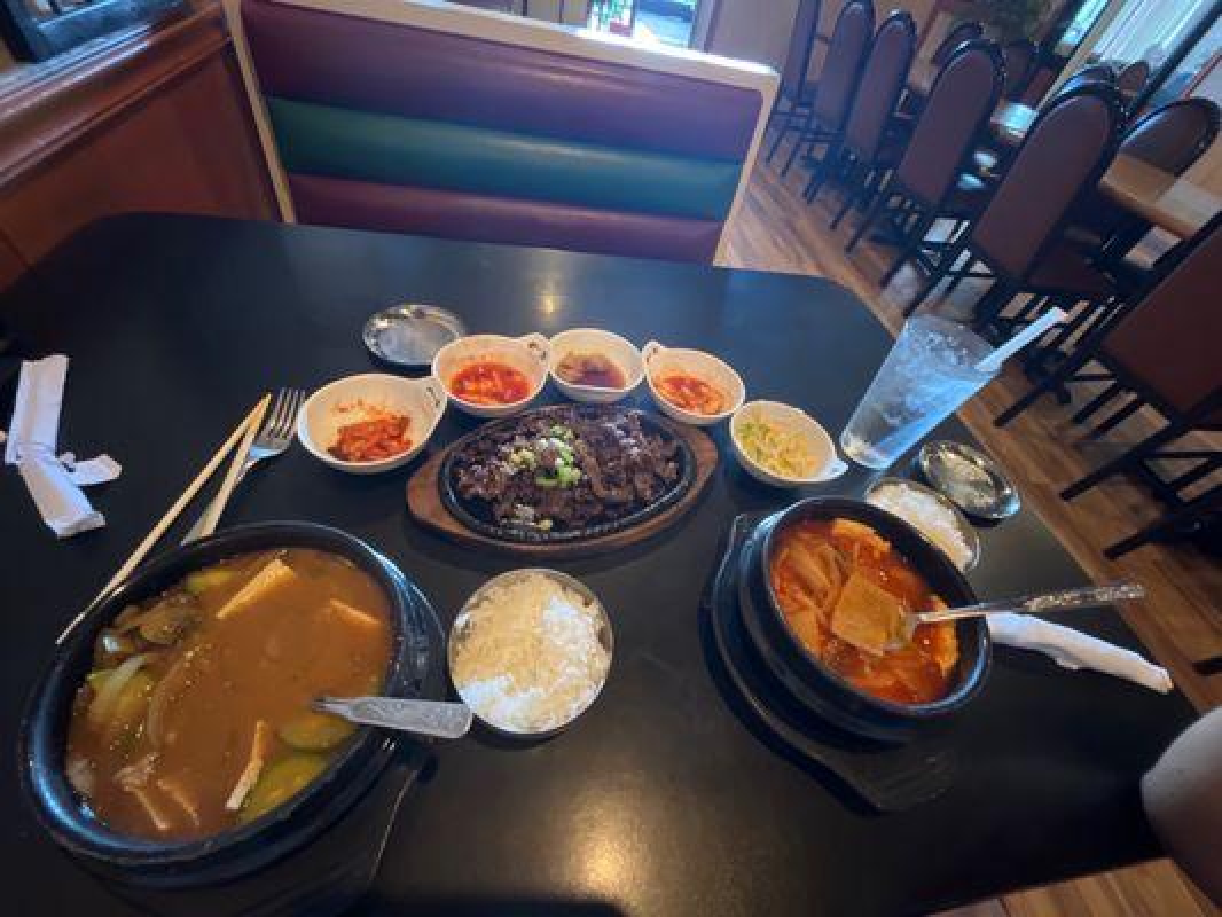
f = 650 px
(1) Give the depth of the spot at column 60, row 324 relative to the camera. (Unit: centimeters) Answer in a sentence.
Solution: The depth of the spot at column 60, row 324 is 46.8 centimeters.
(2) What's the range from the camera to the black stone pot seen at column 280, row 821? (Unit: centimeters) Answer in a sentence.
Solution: Along the camera's viewing axis, the black stone pot seen at column 280, row 821 is 23.3 centimeters out.
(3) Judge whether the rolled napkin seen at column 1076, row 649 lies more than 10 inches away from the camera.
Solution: Yes.
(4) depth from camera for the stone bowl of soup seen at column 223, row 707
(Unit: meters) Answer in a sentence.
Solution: The distance between the lens and the stone bowl of soup seen at column 223, row 707 is 0.275 meters.
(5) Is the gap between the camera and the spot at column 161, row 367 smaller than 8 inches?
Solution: No.
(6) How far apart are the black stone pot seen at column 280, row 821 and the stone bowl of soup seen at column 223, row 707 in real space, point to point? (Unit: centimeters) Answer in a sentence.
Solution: The distance separating the black stone pot seen at column 280, row 821 and the stone bowl of soup seen at column 223, row 707 is roughly 6.7 centimeters.
